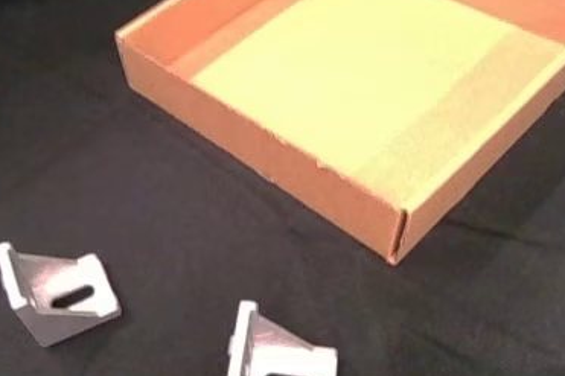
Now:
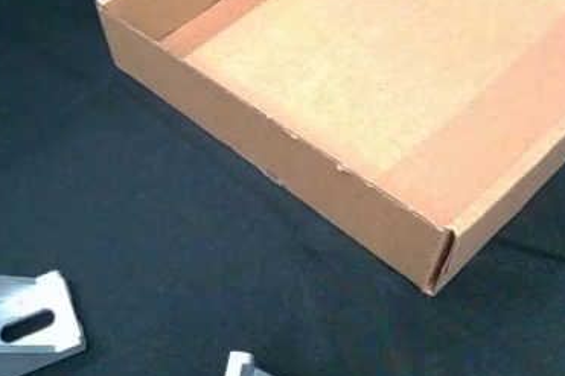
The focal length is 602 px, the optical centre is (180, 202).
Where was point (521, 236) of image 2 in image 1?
[465, 217]
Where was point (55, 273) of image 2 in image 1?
[92, 255]
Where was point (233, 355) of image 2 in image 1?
[243, 303]
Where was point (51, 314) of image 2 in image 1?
[91, 288]
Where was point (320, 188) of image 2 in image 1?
[304, 182]
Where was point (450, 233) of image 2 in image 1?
[403, 211]
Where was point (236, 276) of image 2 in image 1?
[239, 254]
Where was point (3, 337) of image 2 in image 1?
[54, 306]
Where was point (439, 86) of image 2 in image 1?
[399, 100]
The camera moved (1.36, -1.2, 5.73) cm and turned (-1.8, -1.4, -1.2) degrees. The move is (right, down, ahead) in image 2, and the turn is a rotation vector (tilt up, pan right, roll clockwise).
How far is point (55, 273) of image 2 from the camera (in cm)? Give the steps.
In image 1: (92, 255)
Lens distortion: small
Corrected for the turn = (92, 255) rotated by (1.8, 1.4, 1.2) degrees = (106, 234)
Parallax in x = 106 − 55 = 51 px
Pixels from centre = 106 − 180 = -74 px
Depth = (focal length × move right − pixels from centre × move ahead) ÷ parallax = (602 × 1.36 − (-74) × 5.73) ÷ 51 = (818.72 − (-424.02)) ÷ 51 = 1242.74 ÷ 51 = 24.4 cm
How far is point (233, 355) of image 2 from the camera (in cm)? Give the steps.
In image 1: (243, 303)
Lens distortion: small
Corrected for the turn = (243, 303) rotated by (1.8, 1.4, 1.2) degrees = (256, 285)
Parallax in y = 285 − 355 = -70 px
Pixels from centre = 285 − 202 = 83 px
Depth = (focal length × move down − pixels from centre × move ahead) ÷ parallax = (602 × (-1.2) − 83 × 5.73) ÷ (-70) = (-722.4 − 475.59) ÷ (-70) = -1197.99 ÷ (-70) = 17.1 cm
